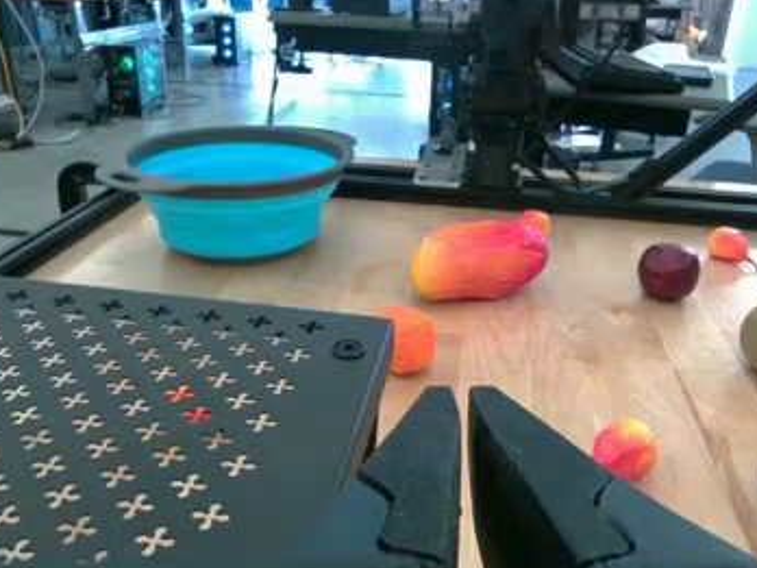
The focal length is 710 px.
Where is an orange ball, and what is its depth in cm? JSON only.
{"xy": [416, 334], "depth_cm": 43.6}
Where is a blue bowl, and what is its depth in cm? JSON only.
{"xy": [218, 212], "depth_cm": 54.6}
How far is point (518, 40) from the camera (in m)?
0.54
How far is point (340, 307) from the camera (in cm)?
53.0
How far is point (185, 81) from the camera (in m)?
5.71
